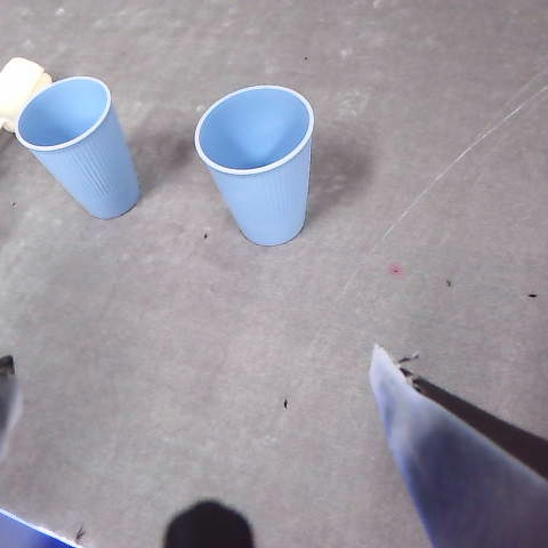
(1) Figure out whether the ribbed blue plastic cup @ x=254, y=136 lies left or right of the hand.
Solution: Right
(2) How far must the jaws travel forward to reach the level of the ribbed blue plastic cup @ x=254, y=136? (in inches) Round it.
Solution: 12 in
